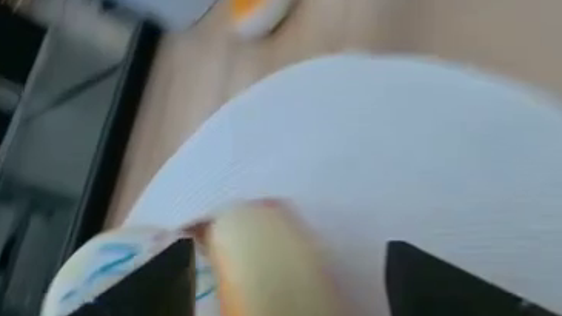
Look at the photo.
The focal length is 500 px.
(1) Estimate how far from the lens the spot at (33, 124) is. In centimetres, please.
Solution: approx. 367.3cm
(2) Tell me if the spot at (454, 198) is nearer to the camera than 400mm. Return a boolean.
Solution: true
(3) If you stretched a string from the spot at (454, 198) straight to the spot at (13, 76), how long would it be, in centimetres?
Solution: approx. 397.3cm
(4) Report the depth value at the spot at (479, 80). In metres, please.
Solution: approx. 0.190m
